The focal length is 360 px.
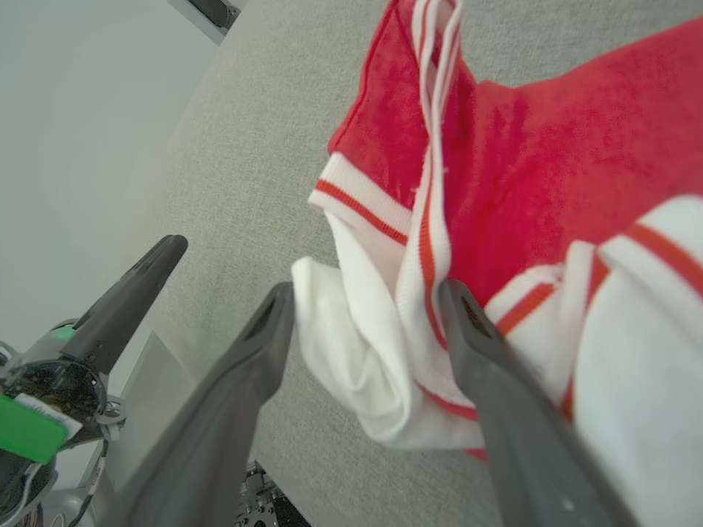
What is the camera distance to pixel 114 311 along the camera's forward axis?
18.8 cm

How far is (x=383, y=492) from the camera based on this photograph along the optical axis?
146 mm

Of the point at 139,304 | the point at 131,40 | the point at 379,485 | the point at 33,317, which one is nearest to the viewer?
the point at 379,485

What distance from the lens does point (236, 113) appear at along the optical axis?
13.45 inches

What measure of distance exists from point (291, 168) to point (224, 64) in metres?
0.272

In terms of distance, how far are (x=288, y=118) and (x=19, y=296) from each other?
0.692 metres

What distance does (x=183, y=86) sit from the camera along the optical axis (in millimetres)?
891

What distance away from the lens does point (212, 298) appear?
0.267m

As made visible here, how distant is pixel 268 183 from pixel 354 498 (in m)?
0.202

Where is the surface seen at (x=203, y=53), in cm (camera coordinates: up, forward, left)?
(53.6, 91.2, 37.8)

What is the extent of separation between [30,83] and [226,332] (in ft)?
2.445

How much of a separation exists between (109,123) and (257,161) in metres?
0.713

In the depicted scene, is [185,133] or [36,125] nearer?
[185,133]

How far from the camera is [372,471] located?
0.496 feet

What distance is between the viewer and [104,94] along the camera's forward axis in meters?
0.761

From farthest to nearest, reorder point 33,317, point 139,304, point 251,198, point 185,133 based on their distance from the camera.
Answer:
1. point 33,317
2. point 185,133
3. point 251,198
4. point 139,304

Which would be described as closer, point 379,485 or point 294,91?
point 379,485

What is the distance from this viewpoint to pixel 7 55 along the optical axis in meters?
0.596

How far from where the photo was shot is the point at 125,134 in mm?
798

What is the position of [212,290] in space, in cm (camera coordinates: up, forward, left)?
(-2.0, 27.0, 10.3)

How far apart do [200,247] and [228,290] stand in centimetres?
6.8

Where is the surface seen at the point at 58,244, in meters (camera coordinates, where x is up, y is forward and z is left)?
(0.038, 0.689, 0.568)
